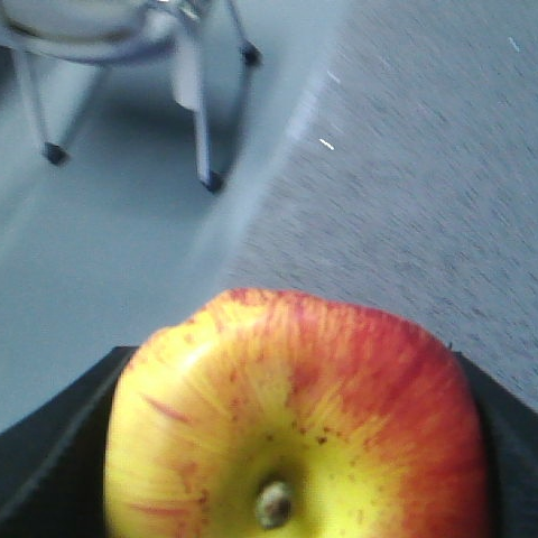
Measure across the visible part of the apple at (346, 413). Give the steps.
Real size ≈ 5.8 cm
Endpoints: (111, 413), (475, 413)
Apparent size = 475 - 111 = 364 px
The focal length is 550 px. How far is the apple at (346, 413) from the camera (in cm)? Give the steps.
Depth = focal length * real size / apparent size = 550 * 5.8 / 364 = 8.8 cm
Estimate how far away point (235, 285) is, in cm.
45.2
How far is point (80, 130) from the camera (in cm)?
169.3
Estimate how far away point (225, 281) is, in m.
0.455
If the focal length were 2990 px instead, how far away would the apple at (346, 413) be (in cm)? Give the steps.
Depth = focal length * real size / apparent size = 2990 * 5.8 / 364 = 47.6 cm
